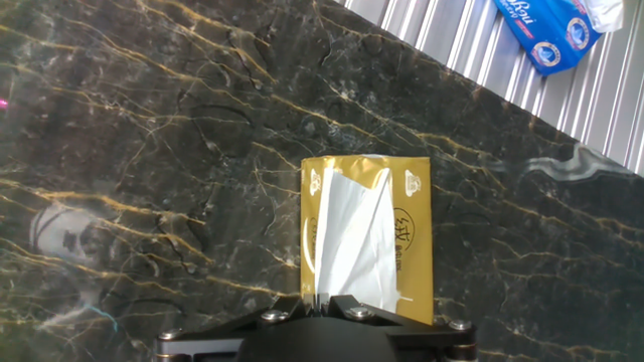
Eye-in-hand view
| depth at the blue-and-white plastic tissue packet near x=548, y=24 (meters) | 0.432 |
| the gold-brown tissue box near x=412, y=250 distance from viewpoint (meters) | 0.334 |
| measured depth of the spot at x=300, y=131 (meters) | 0.364 |
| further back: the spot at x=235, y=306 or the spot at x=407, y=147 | spot at x=407, y=147 |
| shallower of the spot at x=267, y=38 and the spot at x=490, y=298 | spot at x=267, y=38 |
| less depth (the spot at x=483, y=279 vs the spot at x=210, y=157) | spot at x=210, y=157 |
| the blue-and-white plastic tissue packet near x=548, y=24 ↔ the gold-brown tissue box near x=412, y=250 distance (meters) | 0.266 |
